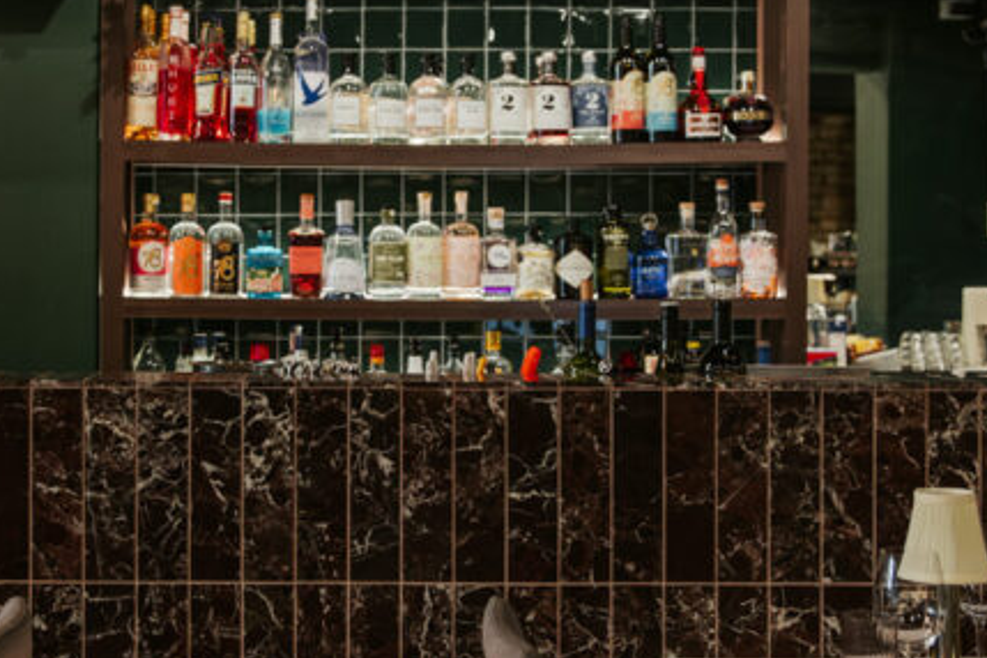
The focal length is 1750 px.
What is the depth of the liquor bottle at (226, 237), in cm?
448.8
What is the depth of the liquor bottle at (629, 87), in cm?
447.7
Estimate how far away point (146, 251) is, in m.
4.45
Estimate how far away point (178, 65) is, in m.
4.46
